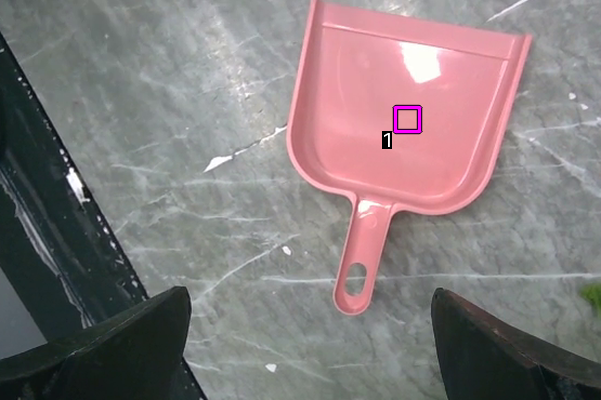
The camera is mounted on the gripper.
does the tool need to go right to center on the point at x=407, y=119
yes
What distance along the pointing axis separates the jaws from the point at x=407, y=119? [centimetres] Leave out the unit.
18.0
